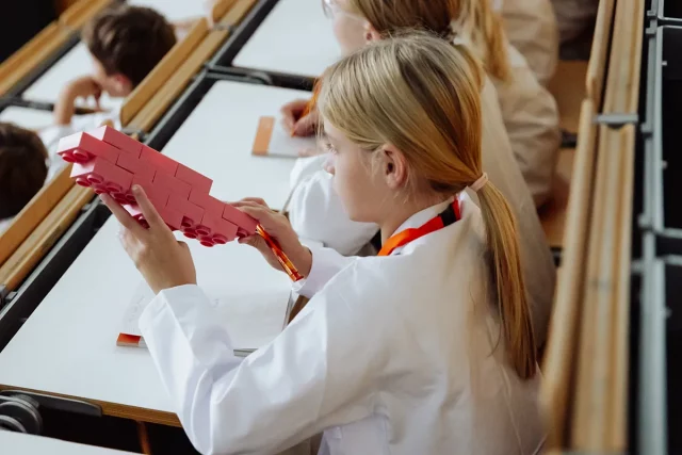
Measure the notebook on desk located at (231, 310) for me, longest side.
0.7 ft.
I need the actual distance from the interlocking red block located at (158, 182) to the notebook on desk located at (231, 310), not the on-screen one.
0.7 ft.
What's the physical length of the interlocking red block located at (158, 182)?
0.8 ft.
